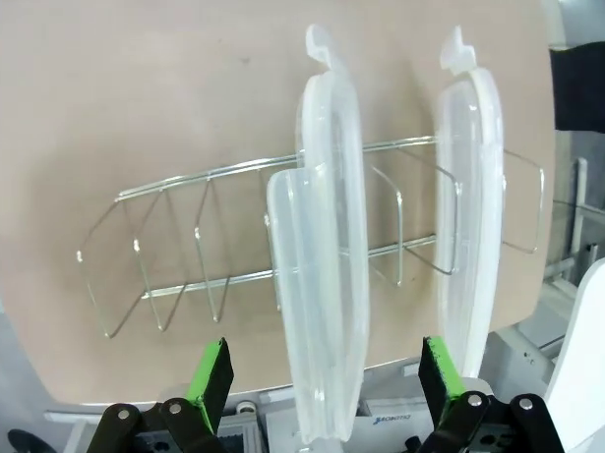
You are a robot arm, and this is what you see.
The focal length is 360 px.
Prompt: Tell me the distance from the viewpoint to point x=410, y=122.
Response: approximately 27.6 centimetres

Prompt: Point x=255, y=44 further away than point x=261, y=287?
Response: no

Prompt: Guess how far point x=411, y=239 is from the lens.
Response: approximately 30.7 centimetres

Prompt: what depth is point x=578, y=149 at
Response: approximately 128.5 centimetres

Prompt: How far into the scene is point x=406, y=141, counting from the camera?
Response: approximately 28.0 centimetres

